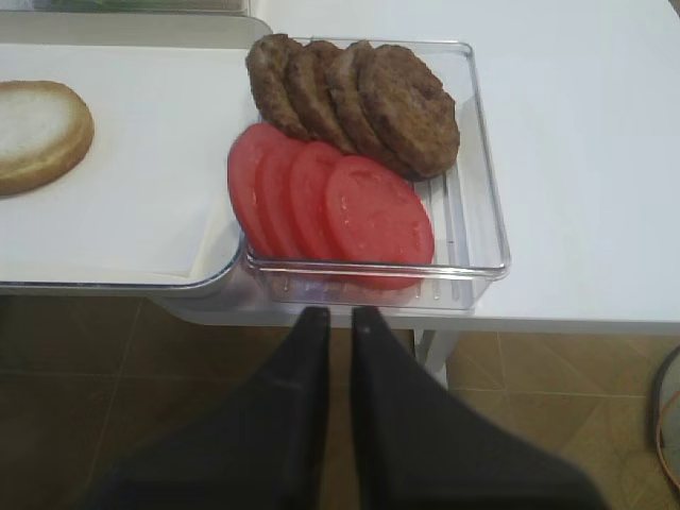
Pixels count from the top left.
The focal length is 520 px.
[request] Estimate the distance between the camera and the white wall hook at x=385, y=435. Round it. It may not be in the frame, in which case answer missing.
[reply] missing
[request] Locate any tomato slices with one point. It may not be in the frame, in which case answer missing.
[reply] x=332, y=207
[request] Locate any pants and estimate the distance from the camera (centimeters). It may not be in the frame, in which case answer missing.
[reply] missing
